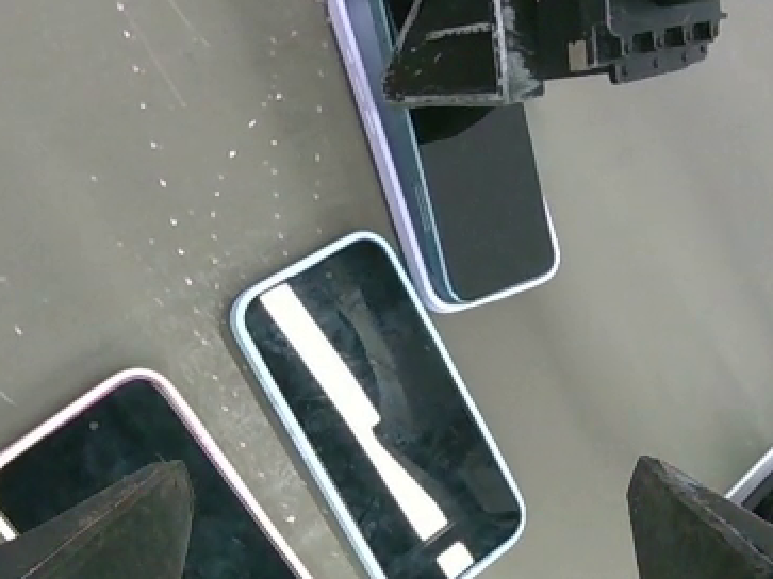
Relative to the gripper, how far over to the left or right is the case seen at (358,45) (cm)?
left: 2.1 cm
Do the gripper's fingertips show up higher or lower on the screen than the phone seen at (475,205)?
lower
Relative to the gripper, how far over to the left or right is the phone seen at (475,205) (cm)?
right: 3.0 cm
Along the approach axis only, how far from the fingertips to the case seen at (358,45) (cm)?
25.0 cm
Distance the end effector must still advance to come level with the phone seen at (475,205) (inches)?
8.3 in
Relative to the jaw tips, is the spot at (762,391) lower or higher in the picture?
higher
